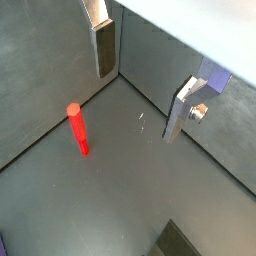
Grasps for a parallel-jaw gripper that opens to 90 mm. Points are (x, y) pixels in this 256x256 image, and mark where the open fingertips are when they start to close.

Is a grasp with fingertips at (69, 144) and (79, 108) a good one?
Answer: Yes

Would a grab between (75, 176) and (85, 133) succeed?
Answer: No

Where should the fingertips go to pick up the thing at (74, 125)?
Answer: [[65, 130], [89, 119]]

